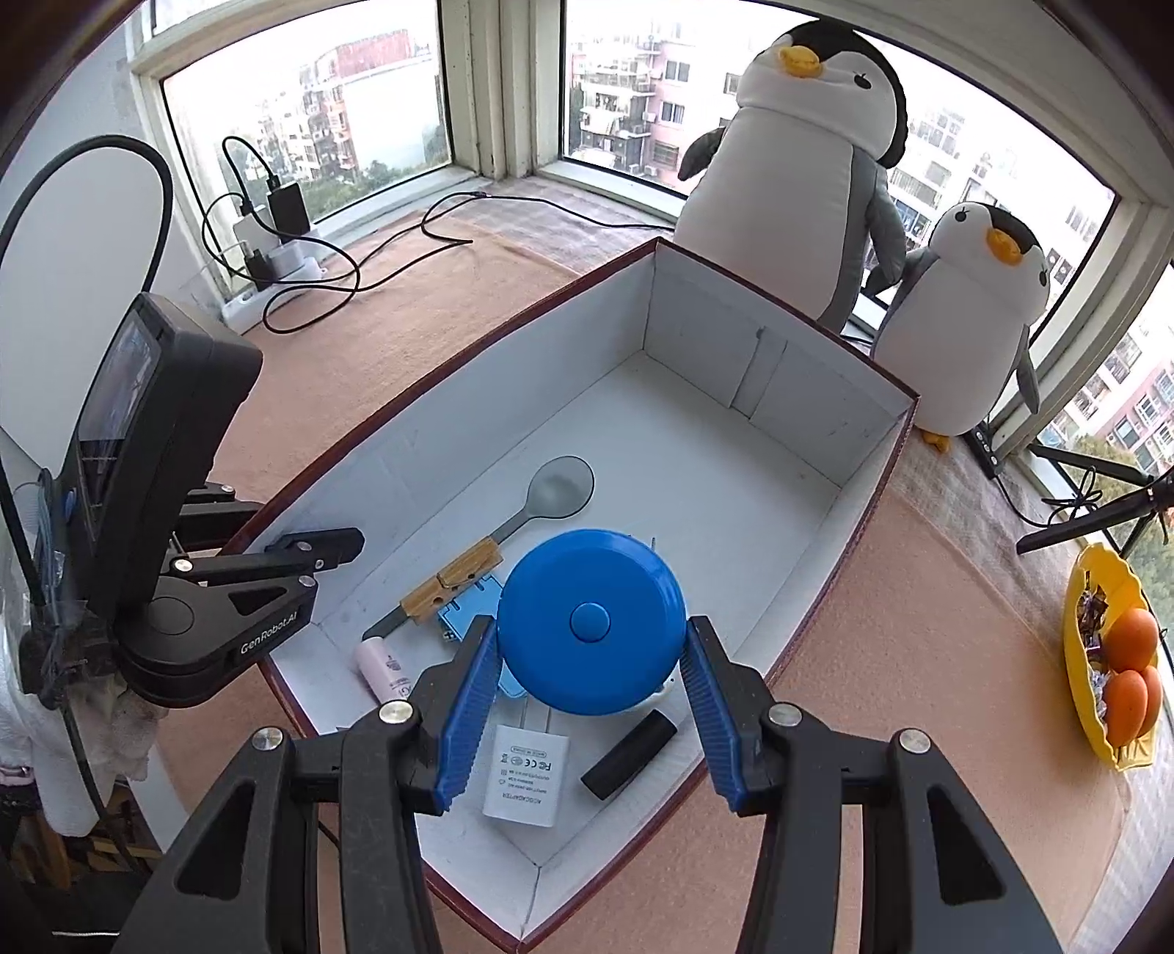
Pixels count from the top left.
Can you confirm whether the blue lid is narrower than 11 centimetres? Yes.
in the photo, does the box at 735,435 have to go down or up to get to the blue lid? Down.
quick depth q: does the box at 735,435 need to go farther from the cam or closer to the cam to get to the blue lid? Closer.
